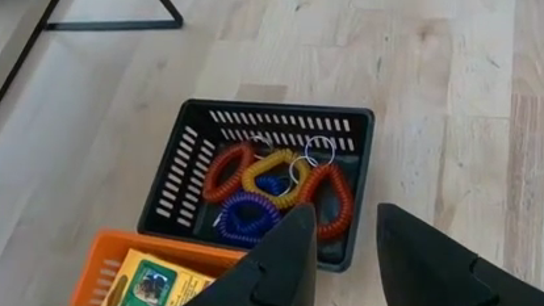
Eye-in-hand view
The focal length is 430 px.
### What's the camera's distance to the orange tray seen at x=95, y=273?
12.3 inches

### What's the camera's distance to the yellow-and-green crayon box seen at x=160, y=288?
11.6 inches

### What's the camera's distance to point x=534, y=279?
10.3 inches

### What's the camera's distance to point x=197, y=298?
2.5 inches

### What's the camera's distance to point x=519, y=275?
10.5 inches

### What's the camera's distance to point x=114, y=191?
15.9 inches

